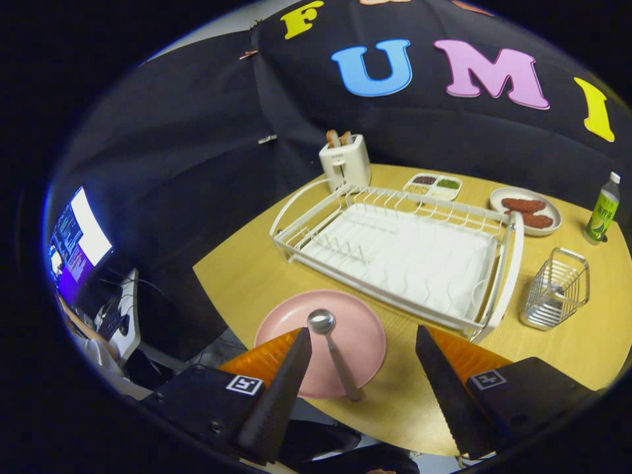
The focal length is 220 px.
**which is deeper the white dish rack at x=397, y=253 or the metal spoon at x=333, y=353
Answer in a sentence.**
In this photo, of the white dish rack at x=397, y=253 and the metal spoon at x=333, y=353, the more distant one is the white dish rack.

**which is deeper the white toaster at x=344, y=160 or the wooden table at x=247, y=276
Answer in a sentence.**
In this photo, of the white toaster at x=344, y=160 and the wooden table at x=247, y=276, the more distant one is the white toaster.

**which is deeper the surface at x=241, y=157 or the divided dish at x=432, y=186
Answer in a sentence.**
In this photo, of the surface at x=241, y=157 and the divided dish at x=432, y=186, the more distant one is the surface at x=241, y=157.

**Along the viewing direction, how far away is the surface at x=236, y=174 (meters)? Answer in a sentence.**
The surface at x=236, y=174 lies at roughly 0.979 meters from the camera.

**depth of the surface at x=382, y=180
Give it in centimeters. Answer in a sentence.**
Looking through the camera, the surface at x=382, y=180 is about 66.0 centimeters away.

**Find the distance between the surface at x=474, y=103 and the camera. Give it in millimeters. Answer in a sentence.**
The camera is separated from the surface at x=474, y=103 by 403 millimeters.

